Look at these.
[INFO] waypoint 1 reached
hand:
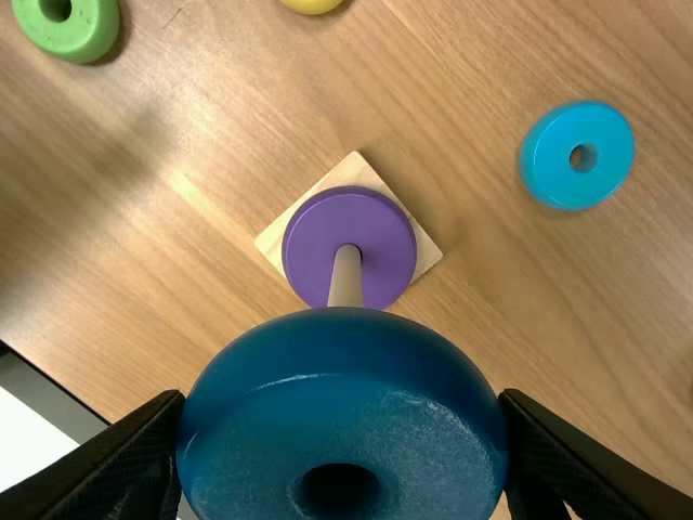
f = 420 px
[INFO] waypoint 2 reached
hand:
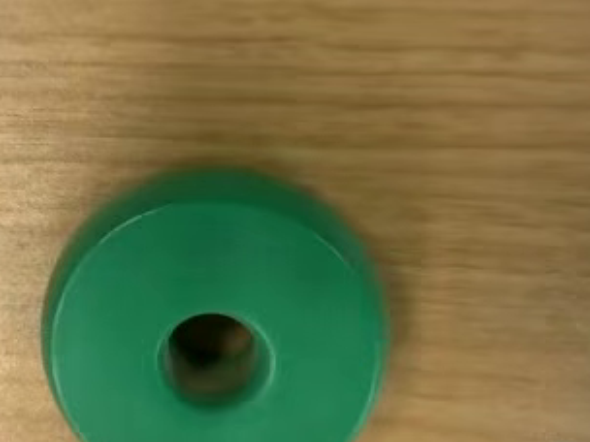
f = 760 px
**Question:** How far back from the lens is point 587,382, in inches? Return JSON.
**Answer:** {"answer_in": 5.9}

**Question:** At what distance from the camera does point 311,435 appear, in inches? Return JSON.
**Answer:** {"answer_in": 4.9}

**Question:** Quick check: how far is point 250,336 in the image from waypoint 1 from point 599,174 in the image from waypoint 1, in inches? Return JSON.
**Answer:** {"answer_in": 9.4}

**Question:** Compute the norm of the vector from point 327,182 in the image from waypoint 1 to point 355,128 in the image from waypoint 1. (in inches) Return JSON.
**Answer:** {"answer_in": 1.6}

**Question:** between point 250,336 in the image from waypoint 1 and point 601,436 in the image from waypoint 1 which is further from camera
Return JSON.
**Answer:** {"answer": "point 601,436 in the image from waypoint 1"}

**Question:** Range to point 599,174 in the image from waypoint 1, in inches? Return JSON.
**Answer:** {"answer_in": 9.5}

